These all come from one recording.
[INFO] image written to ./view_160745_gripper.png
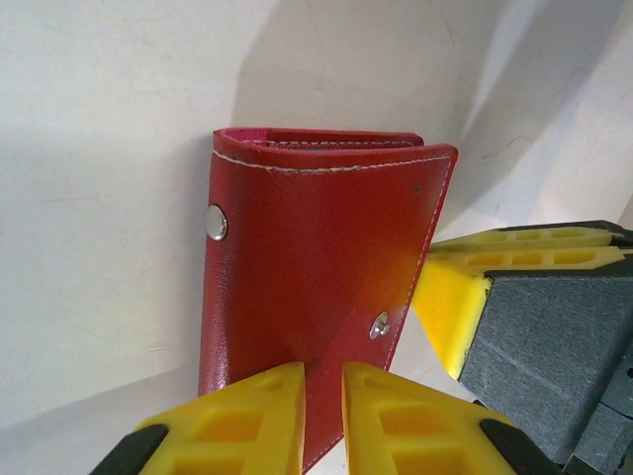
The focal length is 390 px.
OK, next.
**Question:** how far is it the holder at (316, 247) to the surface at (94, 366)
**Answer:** 5.2 centimetres

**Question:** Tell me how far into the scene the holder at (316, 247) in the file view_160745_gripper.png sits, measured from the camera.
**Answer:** 7.9 centimetres

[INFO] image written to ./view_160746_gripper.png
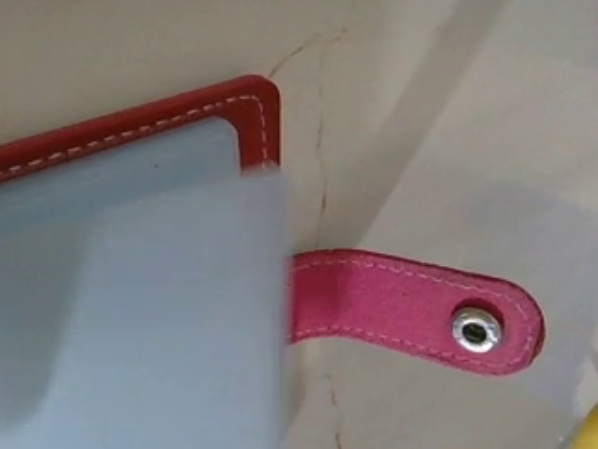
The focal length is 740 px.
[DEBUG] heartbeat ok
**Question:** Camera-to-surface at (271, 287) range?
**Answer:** 13.9 centimetres

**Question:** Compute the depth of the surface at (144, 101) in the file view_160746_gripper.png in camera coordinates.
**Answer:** 11.1 centimetres

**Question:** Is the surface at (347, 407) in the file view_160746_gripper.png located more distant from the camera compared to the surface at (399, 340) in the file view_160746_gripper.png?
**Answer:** yes

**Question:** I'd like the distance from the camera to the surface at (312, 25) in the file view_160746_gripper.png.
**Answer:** 13.2 centimetres

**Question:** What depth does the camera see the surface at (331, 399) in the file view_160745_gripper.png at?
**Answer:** 11.3 centimetres

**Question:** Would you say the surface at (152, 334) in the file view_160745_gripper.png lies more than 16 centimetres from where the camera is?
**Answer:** no

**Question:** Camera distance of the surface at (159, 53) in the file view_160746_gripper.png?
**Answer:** 11.0 centimetres

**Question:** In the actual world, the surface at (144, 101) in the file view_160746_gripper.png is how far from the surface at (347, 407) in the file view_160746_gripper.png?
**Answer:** 11.1 centimetres

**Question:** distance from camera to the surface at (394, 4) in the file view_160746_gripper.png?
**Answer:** 14.6 centimetres

